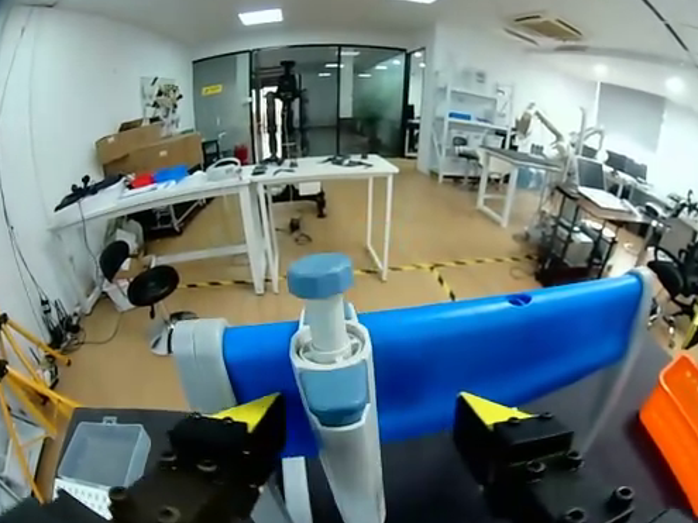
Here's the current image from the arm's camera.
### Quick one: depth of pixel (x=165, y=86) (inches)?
The estimated depth of pixel (x=165, y=86) from the camera is 125.7 inches.

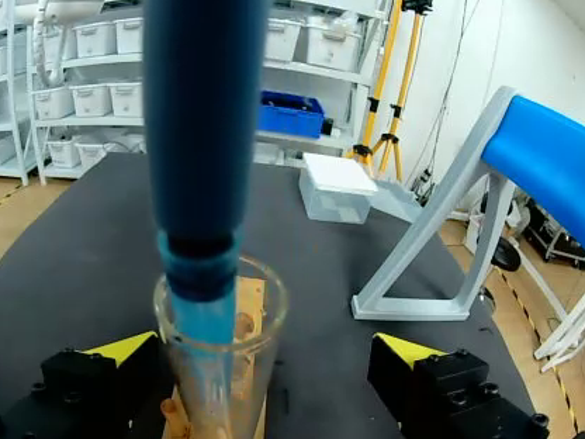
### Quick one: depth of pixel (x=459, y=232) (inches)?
The estimated depth of pixel (x=459, y=232) from the camera is 87.7 inches.

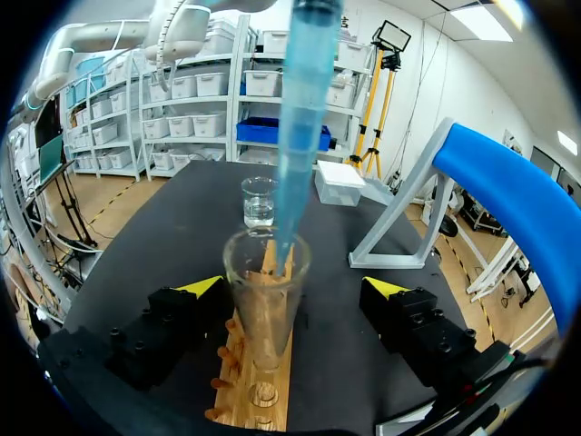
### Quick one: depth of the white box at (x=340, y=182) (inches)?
The estimated depth of the white box at (x=340, y=182) from the camera is 17.1 inches.

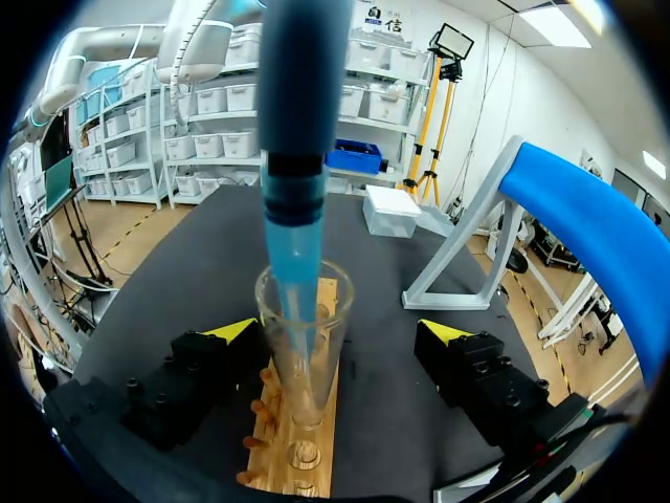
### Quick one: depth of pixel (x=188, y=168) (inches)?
The estimated depth of pixel (x=188, y=168) from the camera is 78.8 inches.

